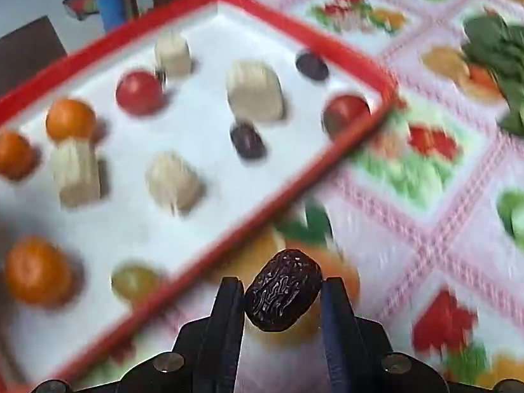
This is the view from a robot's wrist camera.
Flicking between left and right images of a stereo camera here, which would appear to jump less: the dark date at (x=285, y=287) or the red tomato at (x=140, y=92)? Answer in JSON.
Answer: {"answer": "the red tomato"}
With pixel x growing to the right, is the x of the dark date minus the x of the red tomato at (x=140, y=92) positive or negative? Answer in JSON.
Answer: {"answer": "positive"}
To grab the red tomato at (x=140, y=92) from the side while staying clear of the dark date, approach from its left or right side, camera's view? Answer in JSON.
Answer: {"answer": "left"}
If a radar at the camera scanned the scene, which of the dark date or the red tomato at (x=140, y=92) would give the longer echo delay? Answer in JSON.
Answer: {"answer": "the red tomato"}
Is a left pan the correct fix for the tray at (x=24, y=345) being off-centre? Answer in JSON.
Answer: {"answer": "yes"}
